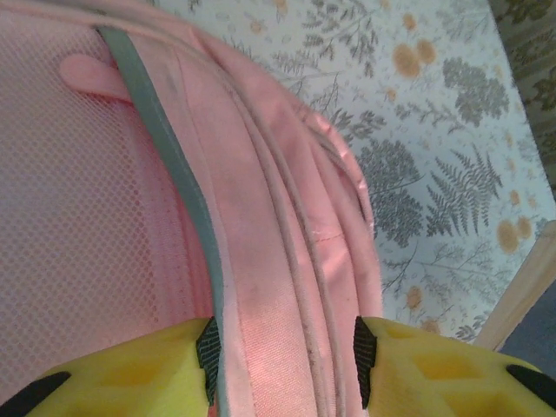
Operator: Give the straight-line distance between the student bag located at (x=87, y=216) and the tool tip.
1. 5.1 centimeters
2. 7.5 centimeters
Robot: 2.
